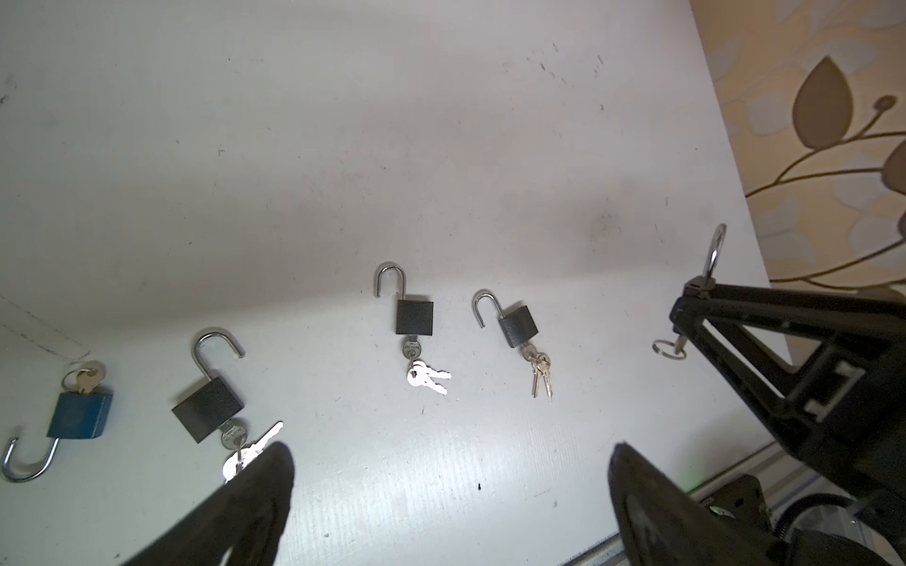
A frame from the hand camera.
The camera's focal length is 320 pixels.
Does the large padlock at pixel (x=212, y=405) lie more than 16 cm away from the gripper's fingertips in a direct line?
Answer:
Yes.
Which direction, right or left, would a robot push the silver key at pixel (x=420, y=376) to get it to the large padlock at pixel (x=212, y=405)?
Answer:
Left.
